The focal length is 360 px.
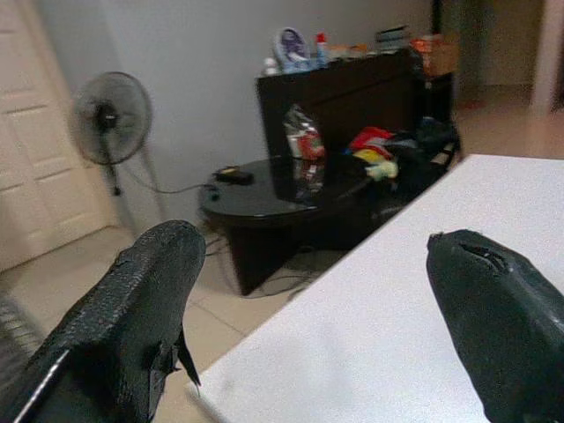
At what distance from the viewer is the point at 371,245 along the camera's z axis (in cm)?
47.2

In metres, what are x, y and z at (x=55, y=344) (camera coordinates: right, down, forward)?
(-0.036, 0.021, 0.056)

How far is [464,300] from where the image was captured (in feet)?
0.268

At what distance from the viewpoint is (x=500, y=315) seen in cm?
7.0

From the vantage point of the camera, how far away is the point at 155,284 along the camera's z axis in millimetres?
71

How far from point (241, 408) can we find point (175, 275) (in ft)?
0.832

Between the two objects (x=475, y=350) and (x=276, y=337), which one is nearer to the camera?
(x=475, y=350)

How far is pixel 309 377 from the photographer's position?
0.298 meters

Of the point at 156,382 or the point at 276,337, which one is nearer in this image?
the point at 156,382

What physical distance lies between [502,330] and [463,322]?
1.3 centimetres

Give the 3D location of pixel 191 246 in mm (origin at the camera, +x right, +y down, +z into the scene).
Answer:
(-24, 9, 92)

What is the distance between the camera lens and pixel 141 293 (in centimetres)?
6.6

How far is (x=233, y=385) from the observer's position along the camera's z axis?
310 millimetres

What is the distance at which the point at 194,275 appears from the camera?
9.6 centimetres

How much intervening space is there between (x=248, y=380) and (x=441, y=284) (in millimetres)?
263

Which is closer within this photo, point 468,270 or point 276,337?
point 468,270

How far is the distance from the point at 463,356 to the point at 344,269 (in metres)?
0.353
